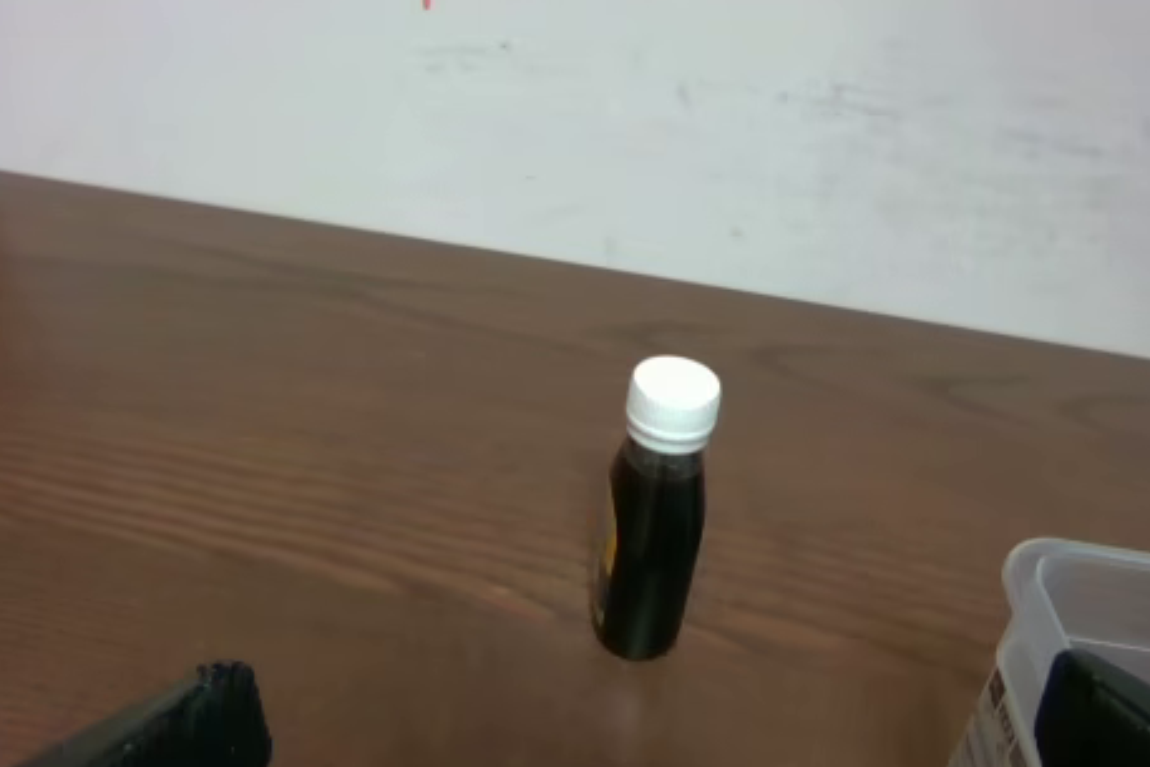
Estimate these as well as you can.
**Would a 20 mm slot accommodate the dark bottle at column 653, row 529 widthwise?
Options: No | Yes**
No

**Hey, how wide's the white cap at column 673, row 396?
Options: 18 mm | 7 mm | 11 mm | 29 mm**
29 mm

